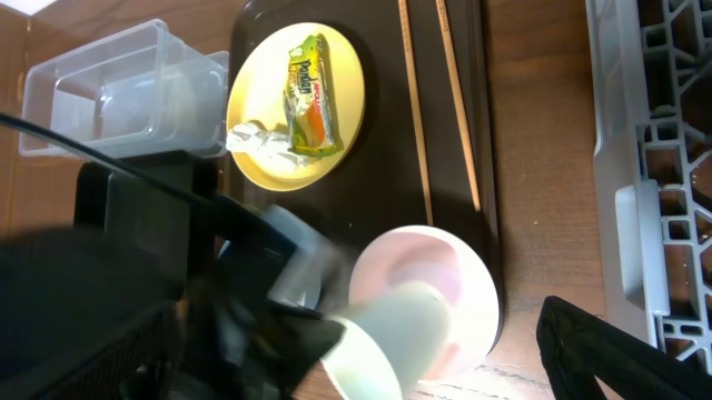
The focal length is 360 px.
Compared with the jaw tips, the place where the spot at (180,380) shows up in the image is lower.
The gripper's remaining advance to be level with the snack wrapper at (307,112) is 0.315 m.
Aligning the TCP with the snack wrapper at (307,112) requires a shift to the left.
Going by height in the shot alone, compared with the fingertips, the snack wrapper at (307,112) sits higher.
